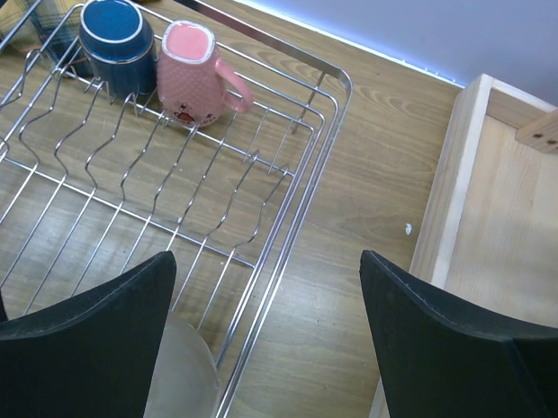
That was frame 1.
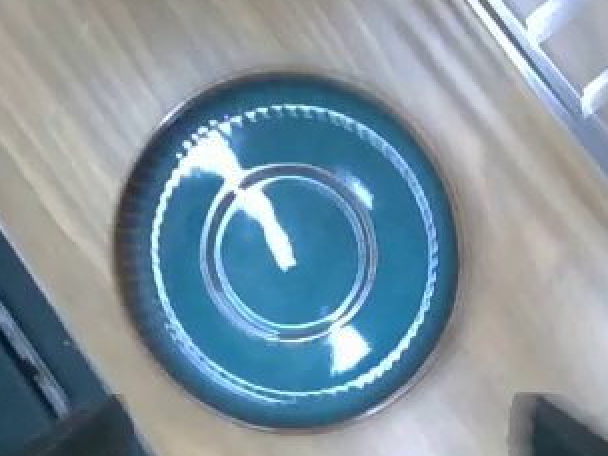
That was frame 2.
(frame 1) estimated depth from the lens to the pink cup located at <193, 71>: 30.8 cm
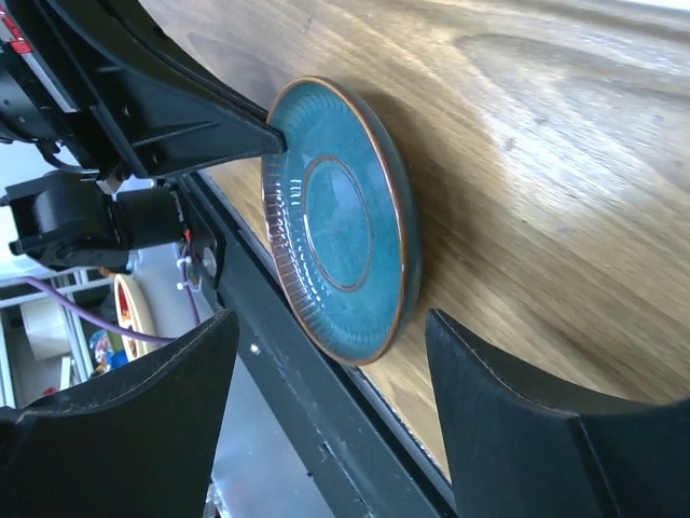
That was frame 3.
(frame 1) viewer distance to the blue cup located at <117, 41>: 30.3 cm
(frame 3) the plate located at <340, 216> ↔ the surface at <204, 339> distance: 11.9 cm
